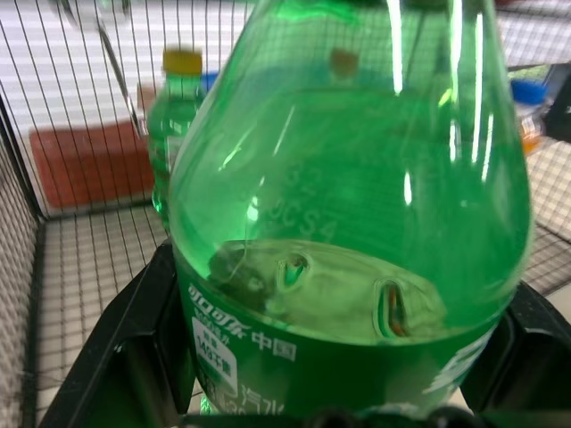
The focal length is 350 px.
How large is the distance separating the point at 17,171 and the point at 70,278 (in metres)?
0.12

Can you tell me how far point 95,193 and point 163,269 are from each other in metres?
0.32

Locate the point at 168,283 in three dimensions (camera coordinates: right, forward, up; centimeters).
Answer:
(-2.2, 6.7, -1.3)

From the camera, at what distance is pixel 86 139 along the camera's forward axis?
334 millimetres

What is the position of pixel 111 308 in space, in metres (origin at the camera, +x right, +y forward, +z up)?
(-0.031, 0.064, -0.017)

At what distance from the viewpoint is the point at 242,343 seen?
55 mm

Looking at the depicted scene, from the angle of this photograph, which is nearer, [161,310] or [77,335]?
[161,310]

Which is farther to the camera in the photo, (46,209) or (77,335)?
(46,209)

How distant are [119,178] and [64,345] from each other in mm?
169

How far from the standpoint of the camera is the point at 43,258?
296 mm

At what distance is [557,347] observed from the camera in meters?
0.06

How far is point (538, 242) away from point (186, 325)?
17.02 inches

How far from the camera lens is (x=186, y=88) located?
0.26m

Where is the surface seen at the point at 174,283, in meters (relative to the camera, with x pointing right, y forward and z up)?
(-0.020, 0.065, -0.013)

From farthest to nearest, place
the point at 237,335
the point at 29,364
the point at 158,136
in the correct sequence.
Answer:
1. the point at 158,136
2. the point at 29,364
3. the point at 237,335

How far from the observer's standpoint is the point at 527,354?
6.3 cm

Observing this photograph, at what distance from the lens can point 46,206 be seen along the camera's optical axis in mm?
336

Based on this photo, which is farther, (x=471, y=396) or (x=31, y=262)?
(x=31, y=262)

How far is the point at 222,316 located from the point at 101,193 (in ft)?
1.12

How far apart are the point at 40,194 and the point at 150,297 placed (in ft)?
1.11

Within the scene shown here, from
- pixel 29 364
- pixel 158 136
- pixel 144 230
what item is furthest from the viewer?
pixel 144 230

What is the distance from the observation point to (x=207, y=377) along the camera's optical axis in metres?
0.06

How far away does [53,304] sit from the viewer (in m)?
0.26
